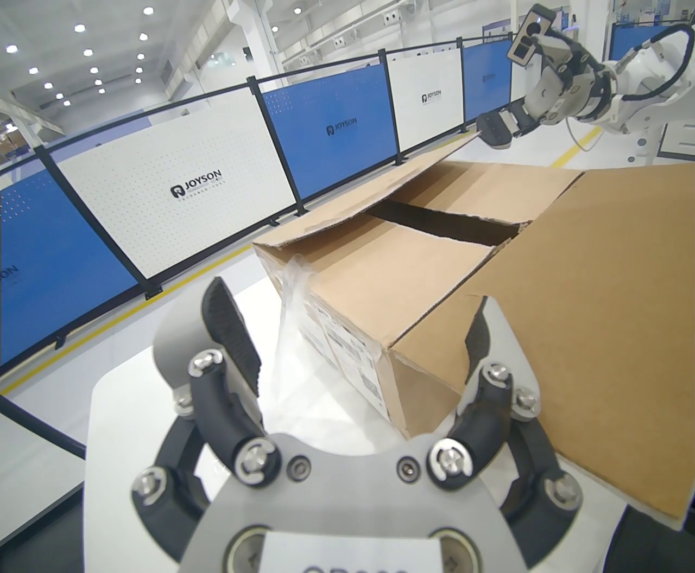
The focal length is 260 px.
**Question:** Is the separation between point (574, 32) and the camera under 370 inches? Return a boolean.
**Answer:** true

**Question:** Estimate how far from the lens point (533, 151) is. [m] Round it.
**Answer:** From the lens, point (533, 151) is about 2.55 meters away.

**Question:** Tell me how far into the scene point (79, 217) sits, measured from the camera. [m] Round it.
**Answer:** Point (79, 217) appears at a camera distance of 1.65 meters.

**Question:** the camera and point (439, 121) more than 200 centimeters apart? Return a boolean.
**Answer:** true

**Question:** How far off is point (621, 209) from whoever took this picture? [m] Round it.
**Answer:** Relative to the camera, point (621, 209) sits at a depth of 0.17 meters.

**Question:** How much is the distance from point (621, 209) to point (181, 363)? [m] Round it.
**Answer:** Measured point to point, point (621, 209) and point (181, 363) are 0.27 meters apart.

